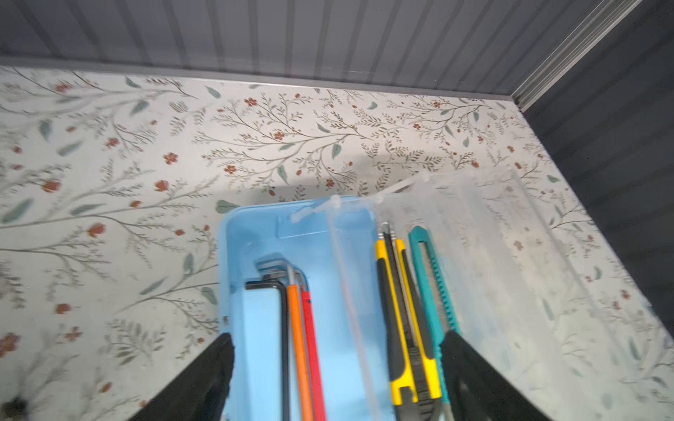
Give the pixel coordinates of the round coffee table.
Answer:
I'd need a view that shows the round coffee table, and this one doesn't.
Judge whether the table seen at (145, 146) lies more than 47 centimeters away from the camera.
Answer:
no
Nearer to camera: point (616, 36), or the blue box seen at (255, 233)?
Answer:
the blue box seen at (255, 233)
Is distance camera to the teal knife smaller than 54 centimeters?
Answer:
yes
